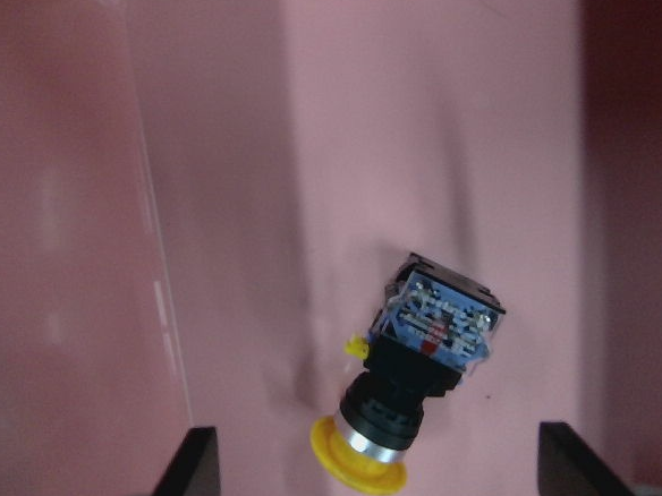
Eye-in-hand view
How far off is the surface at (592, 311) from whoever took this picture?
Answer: 0.190m.
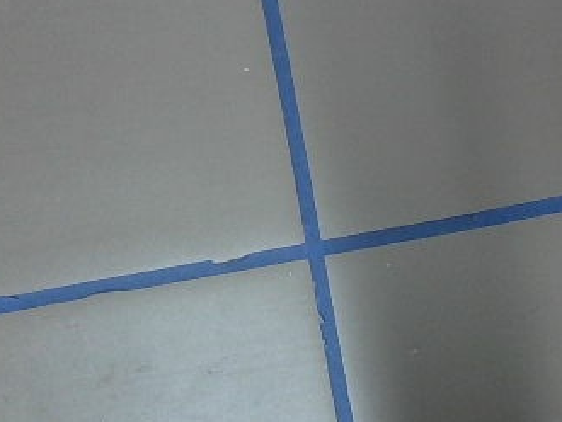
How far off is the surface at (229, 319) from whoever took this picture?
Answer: 0.499m.
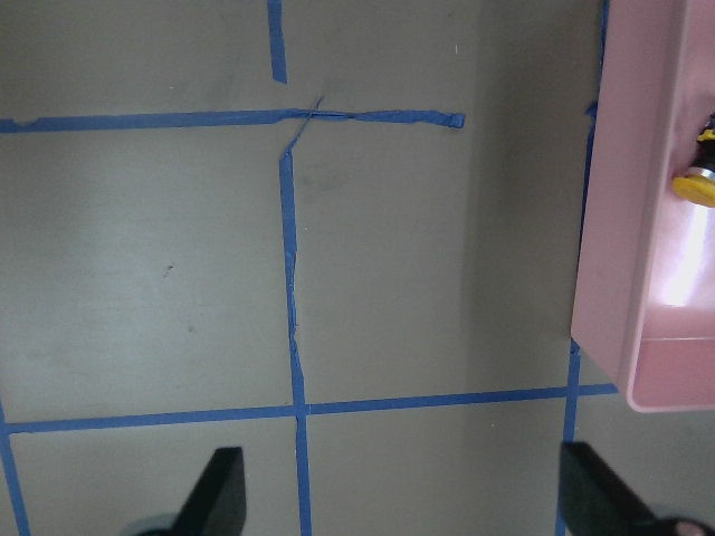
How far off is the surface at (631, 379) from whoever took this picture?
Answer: 0.334m.
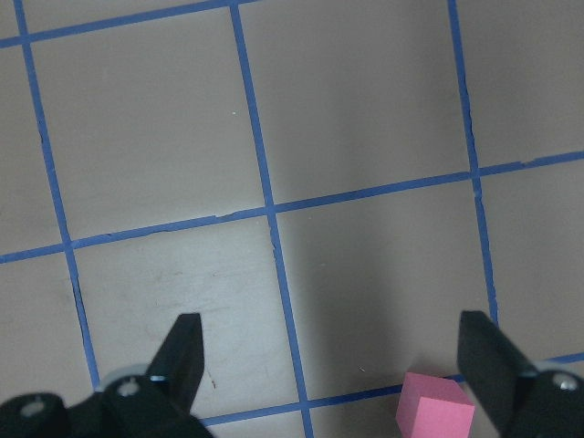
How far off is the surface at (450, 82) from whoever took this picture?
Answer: 0.481m.
